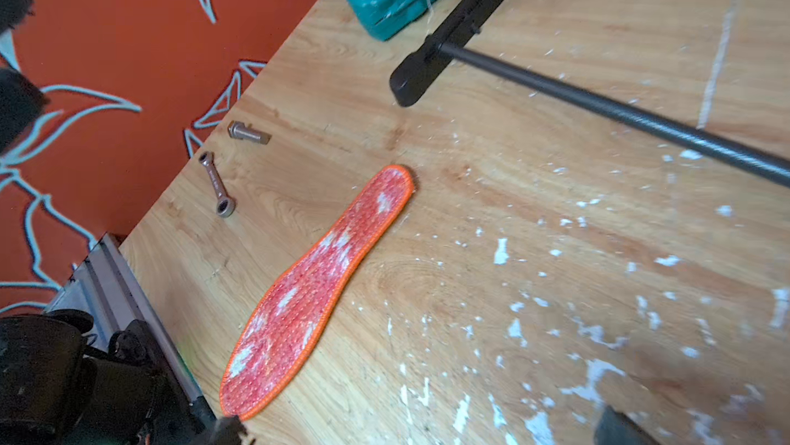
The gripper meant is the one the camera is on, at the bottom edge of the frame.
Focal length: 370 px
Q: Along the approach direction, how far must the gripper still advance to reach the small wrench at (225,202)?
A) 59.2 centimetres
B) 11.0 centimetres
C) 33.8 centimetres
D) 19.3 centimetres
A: C) 33.8 centimetres
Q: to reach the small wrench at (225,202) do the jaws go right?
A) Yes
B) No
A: B) No
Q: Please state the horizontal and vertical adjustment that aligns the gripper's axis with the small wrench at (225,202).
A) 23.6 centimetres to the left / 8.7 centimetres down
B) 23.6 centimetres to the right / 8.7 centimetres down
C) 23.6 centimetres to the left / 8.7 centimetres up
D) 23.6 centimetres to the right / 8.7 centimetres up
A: A) 23.6 centimetres to the left / 8.7 centimetres down
